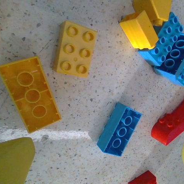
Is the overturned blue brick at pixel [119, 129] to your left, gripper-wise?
No
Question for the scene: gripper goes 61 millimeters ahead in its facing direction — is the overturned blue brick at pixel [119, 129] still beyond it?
Yes
